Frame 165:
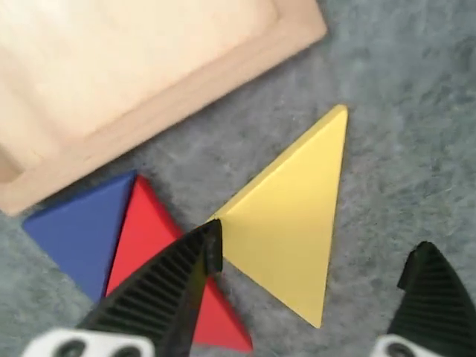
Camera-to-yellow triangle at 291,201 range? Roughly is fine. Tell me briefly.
Around 13 cm.

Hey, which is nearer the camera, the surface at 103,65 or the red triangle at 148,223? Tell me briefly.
It's the surface at 103,65.

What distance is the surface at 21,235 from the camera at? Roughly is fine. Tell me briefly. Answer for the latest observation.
Maybe 14 cm.

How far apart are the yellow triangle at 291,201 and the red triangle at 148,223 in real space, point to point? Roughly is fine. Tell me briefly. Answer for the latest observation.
My estimate is 6 cm.

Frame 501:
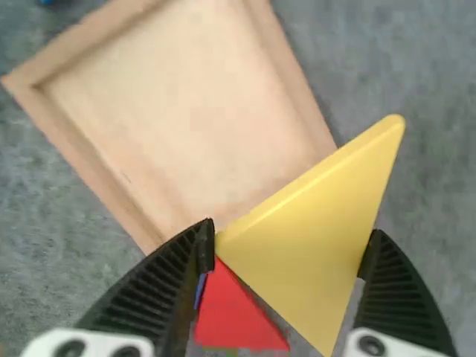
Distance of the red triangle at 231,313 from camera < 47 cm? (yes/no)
Yes

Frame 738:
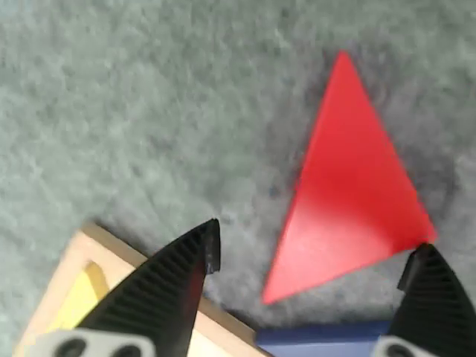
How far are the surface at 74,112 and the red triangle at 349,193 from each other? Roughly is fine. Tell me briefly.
11 cm

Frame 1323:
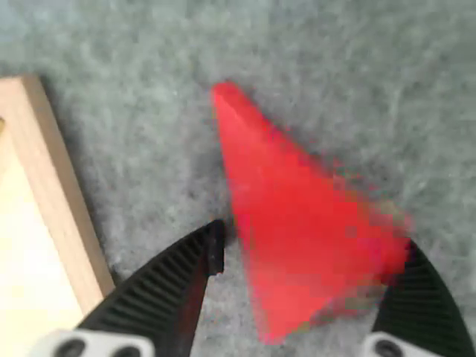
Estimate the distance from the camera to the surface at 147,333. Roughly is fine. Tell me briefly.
About 8 cm from the camera.

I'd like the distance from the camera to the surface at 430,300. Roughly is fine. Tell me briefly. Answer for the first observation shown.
About 9 cm.

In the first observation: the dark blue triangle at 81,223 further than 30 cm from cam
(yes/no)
No

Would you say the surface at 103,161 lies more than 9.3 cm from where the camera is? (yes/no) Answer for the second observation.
Yes

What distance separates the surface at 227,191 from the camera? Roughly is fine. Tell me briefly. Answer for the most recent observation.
11 cm.

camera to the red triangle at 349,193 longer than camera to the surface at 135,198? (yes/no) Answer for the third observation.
No

